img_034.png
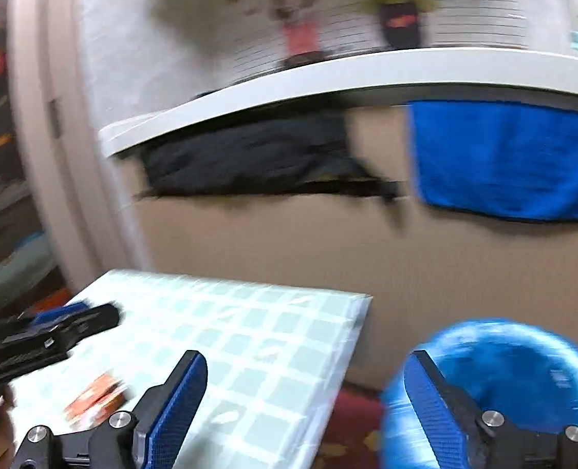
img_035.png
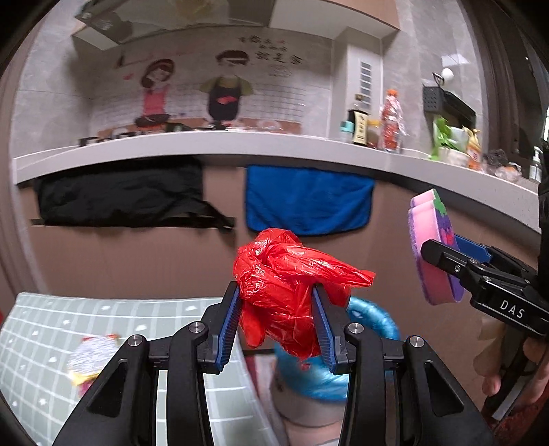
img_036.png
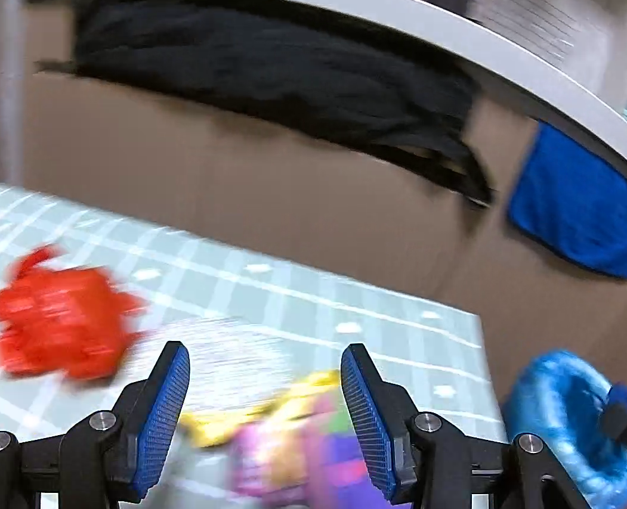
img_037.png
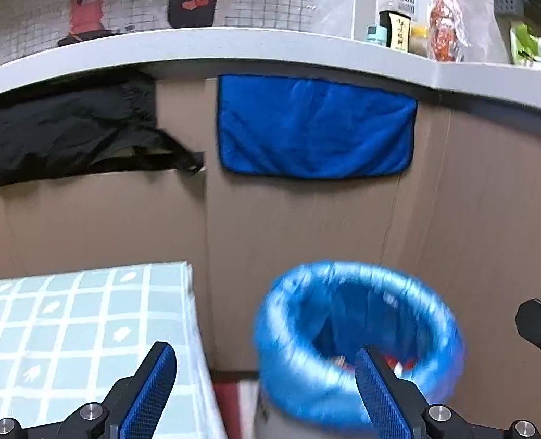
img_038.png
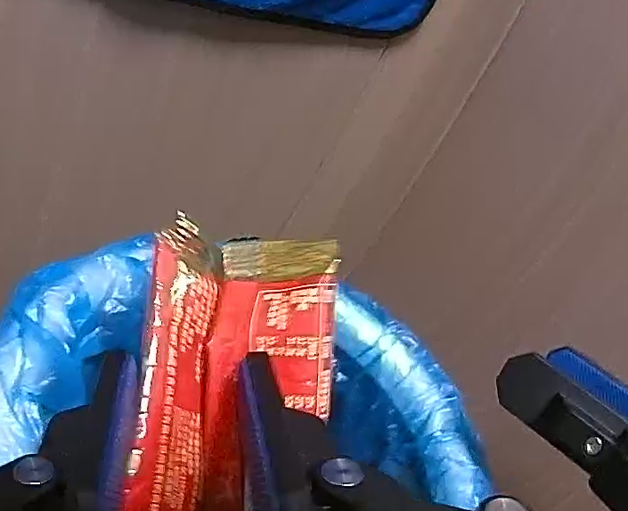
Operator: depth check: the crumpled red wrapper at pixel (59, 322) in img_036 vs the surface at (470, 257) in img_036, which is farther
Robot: the surface at (470, 257) in img_036
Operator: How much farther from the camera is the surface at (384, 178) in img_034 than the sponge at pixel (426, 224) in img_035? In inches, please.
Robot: 13.9 inches
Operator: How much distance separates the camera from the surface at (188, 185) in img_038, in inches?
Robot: about 17.5 inches
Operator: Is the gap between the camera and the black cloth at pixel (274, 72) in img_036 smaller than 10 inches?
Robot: no
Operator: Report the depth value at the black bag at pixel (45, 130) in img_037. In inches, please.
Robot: about 17.6 inches
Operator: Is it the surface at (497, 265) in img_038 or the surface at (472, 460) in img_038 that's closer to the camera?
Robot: the surface at (472, 460) in img_038
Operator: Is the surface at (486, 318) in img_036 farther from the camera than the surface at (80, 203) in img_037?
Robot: yes
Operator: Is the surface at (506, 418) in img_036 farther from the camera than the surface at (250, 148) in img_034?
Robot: no
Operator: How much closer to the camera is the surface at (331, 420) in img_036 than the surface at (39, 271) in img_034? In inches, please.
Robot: 35.3 inches
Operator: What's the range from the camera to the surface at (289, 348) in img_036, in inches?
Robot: about 11.7 inches
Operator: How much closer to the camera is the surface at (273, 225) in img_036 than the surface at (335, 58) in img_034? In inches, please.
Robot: 15.6 inches
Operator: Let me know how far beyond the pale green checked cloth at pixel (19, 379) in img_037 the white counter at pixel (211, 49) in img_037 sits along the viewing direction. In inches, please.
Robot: about 9.1 inches
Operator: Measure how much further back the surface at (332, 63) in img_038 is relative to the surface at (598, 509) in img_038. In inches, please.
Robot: about 4.9 inches
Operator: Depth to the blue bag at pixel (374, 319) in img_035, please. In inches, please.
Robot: about 15.5 inches
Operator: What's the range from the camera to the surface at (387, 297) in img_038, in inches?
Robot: about 19.0 inches
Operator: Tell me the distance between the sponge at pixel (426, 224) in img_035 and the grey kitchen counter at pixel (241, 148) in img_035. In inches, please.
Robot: about 15.8 inches
